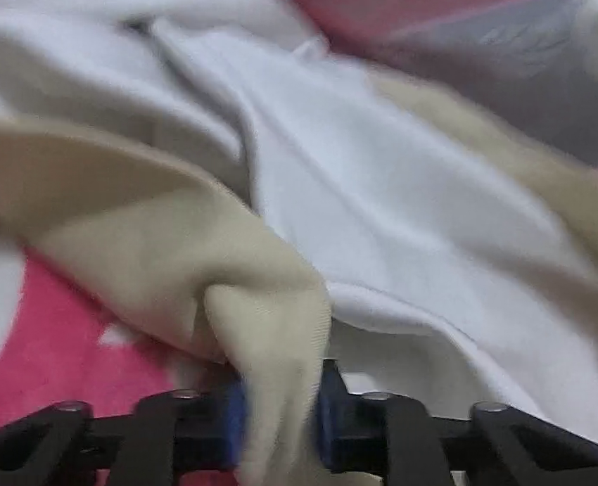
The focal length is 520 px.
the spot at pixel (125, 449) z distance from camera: 0.074 m
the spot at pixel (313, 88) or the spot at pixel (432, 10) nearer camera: The spot at pixel (313, 88)
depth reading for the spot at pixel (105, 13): 0.203 m
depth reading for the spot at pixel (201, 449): 0.089 m
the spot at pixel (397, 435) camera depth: 0.083 m
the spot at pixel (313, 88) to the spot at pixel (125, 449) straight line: 0.169 m
